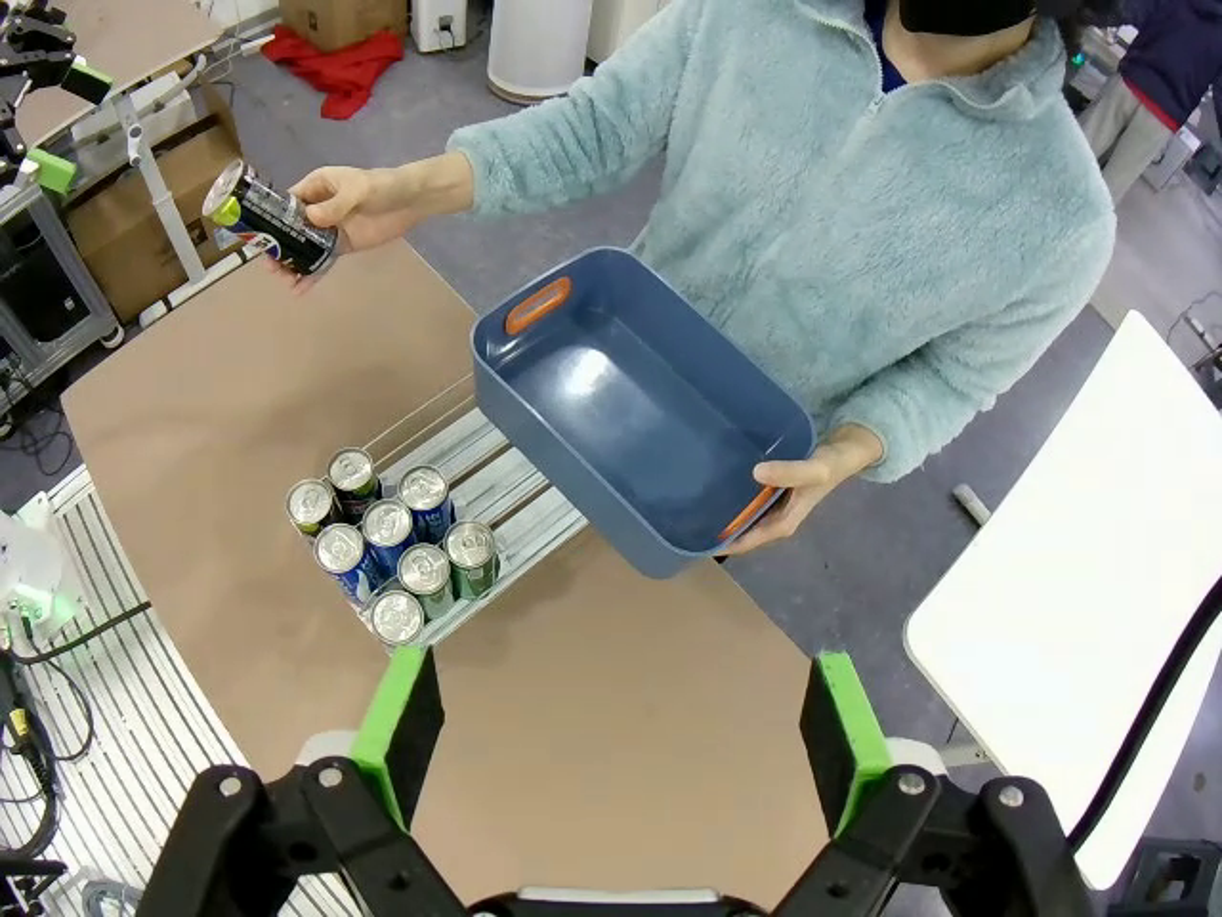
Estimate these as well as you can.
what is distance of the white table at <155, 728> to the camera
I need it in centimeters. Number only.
76.4

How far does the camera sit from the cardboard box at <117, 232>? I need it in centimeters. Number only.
154.5

